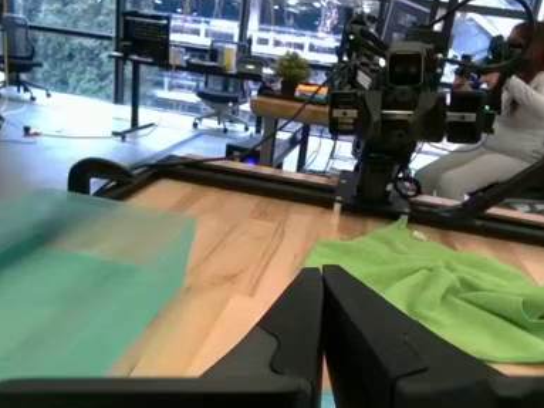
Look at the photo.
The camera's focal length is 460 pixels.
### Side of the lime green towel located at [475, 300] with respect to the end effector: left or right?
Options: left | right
right

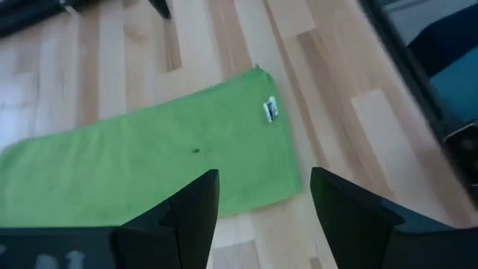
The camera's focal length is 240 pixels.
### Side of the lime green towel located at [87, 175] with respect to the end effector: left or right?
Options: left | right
left

